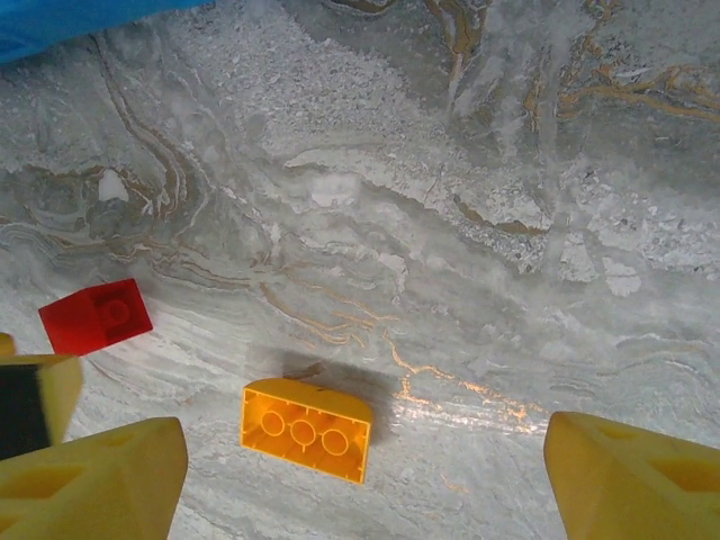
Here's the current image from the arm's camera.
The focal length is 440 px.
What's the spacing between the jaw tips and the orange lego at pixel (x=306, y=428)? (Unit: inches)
about 4.9 inches
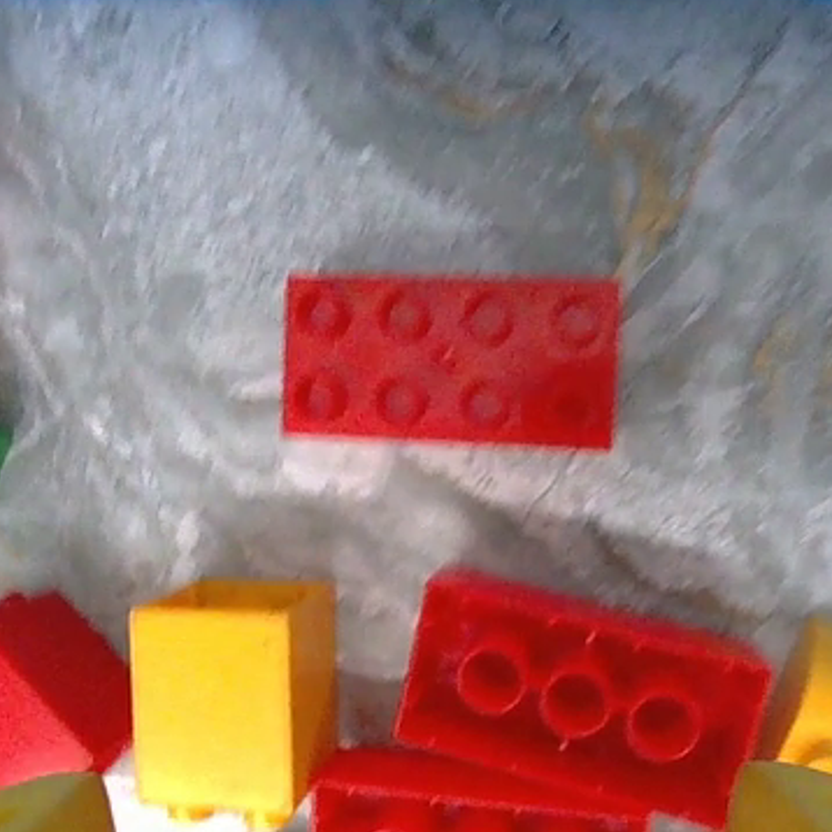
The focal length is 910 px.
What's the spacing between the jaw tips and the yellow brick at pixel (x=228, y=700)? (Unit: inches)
about 3.3 inches
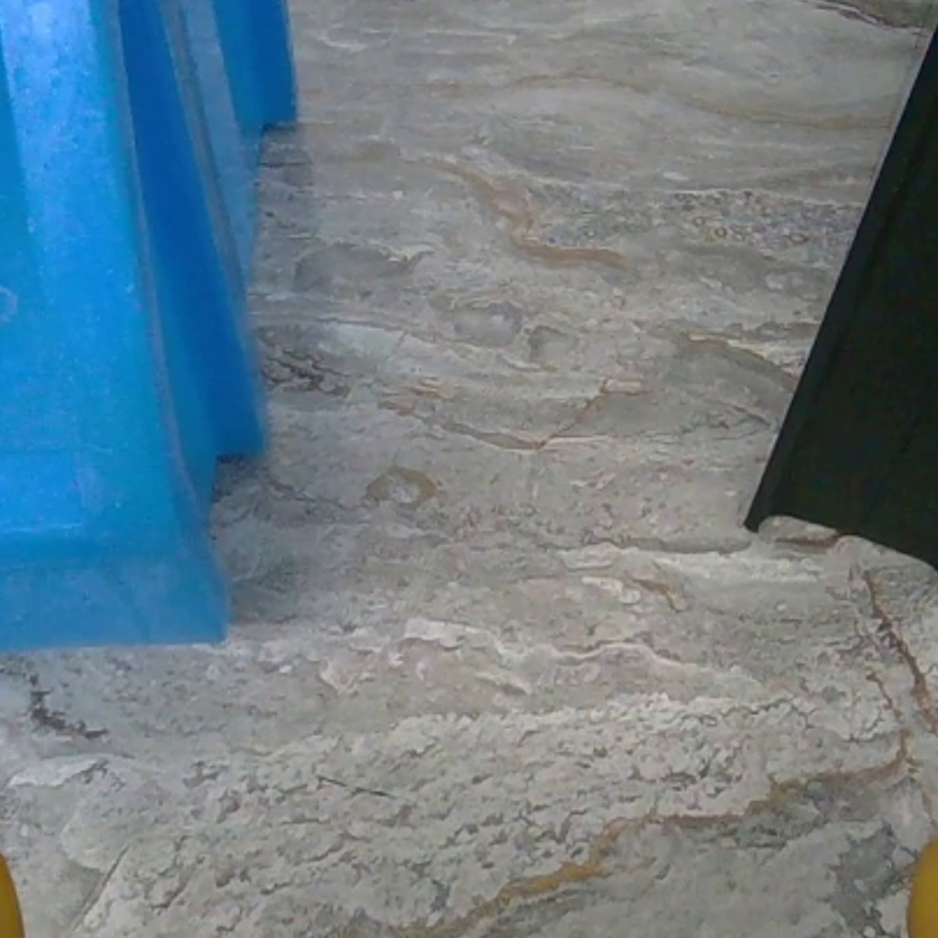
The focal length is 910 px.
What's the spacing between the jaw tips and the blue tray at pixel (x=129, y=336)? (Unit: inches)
about 3.0 inches
